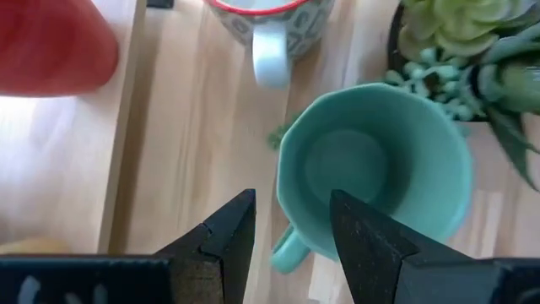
Q: Which horizontal direction in the frame leads the spiky green plant to the glossy teal ceramic mug?
A) left
B) right
A: A
Q: To head to the glossy teal ceramic mug, should the spiky green plant move down or up in the image?
A) up
B) down
A: B
Q: How does the glossy teal ceramic mug compare with the spiky green plant in distance from the camera? Pick closer or farther.
A) farther
B) closer
A: A
